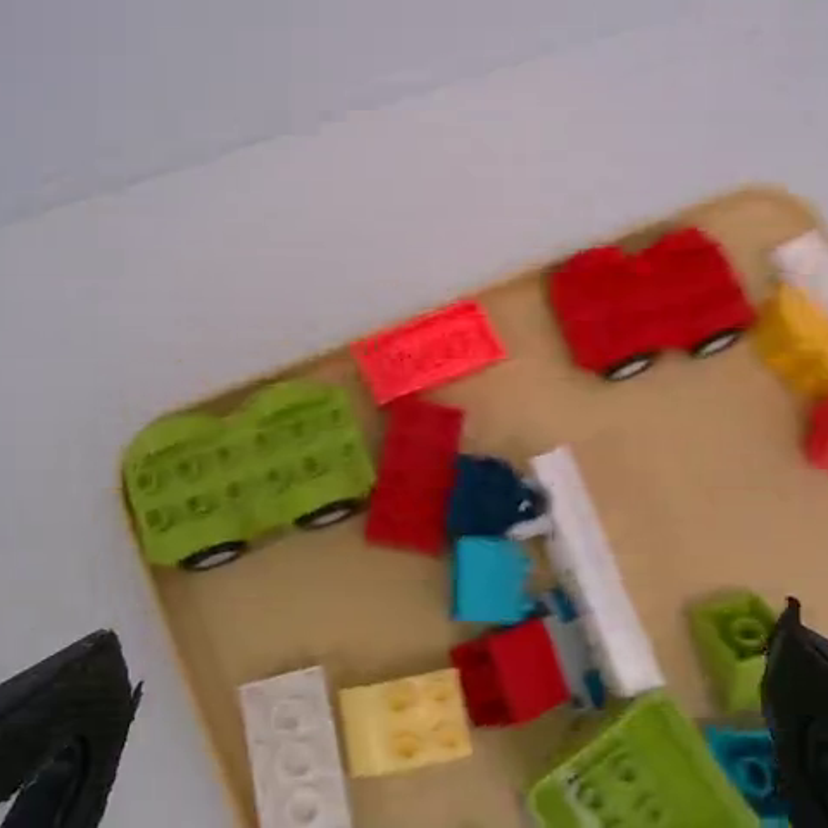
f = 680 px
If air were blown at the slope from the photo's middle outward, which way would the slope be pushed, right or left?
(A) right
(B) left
A
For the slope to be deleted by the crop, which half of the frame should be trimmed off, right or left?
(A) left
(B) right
B
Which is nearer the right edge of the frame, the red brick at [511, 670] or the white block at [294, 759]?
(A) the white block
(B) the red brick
B
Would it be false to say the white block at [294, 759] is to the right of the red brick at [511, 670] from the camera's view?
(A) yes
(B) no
A
